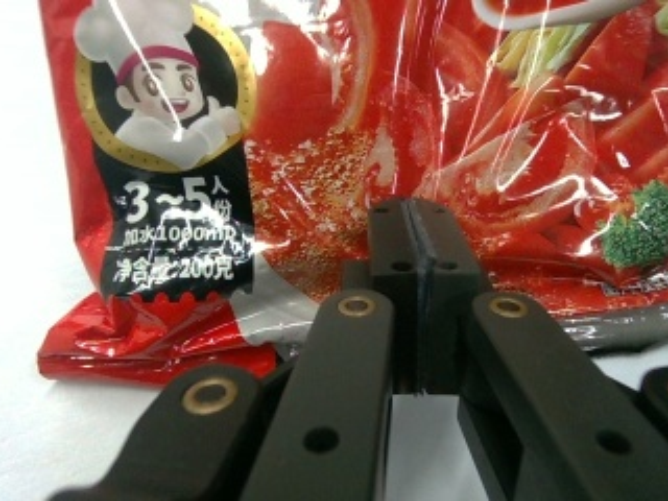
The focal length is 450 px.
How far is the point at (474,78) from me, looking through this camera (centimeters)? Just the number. 10.6
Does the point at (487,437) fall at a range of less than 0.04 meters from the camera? No.
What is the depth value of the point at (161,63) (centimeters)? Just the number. 9.9
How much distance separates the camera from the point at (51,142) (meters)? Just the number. 0.153
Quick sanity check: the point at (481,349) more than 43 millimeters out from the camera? Yes.
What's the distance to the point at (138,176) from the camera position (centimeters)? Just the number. 10.2
